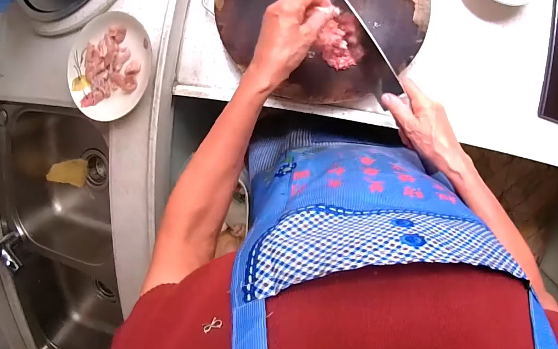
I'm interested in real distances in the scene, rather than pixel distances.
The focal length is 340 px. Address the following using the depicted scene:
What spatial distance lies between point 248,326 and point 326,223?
0.100 metres

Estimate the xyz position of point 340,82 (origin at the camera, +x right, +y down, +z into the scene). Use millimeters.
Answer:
(89, -135, 480)

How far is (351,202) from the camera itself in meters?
0.277

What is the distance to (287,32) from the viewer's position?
324 millimetres

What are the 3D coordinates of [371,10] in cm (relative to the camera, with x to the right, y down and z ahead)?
(12.9, -24.2, 44.1)

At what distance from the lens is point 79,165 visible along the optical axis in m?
0.751

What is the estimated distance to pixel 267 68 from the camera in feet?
1.074

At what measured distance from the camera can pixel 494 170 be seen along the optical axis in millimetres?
1138

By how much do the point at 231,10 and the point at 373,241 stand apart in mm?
407

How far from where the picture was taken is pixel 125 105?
49.5 cm

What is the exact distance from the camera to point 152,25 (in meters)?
0.477

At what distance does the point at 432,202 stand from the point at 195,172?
0.777 feet

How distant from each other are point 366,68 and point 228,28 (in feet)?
0.701

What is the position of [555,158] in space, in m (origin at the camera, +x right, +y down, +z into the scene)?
(0.517, -0.034, 0.481)

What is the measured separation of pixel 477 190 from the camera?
13.54 inches

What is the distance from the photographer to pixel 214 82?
1.755 feet
